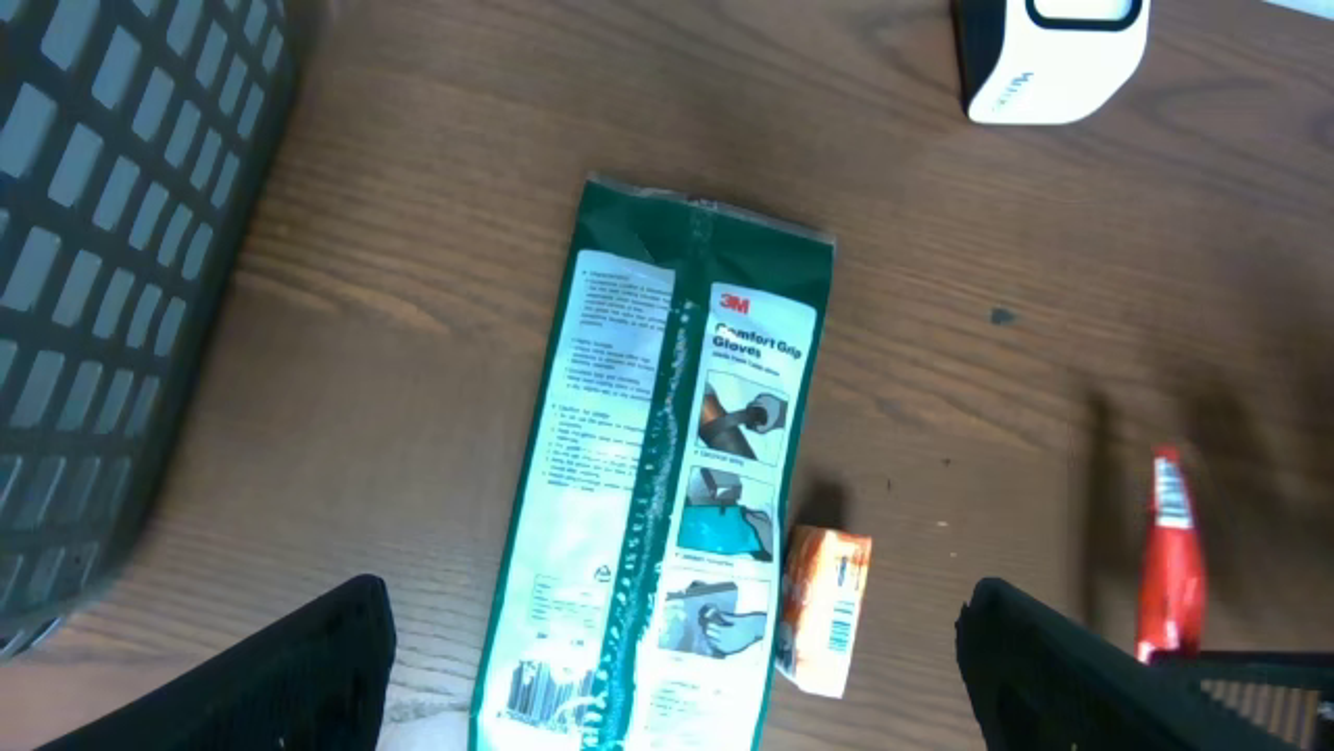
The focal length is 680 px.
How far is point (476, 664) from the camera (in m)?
0.341
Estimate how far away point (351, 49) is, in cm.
38.4
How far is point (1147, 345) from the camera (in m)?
0.421
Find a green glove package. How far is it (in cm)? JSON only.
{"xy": [668, 480], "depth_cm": 32.0}
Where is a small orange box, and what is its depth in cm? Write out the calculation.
Location: (822, 612)
Edge pixels: (813, 693), (832, 530)
Apparent size = √((832 − 813)² + (693 − 530)²) = 164 px
Physical size ≈ 7.5 cm
Distance from the camera = focal length × physical size / apparent size = 680 × 7.5 / 164 = 31.1 cm
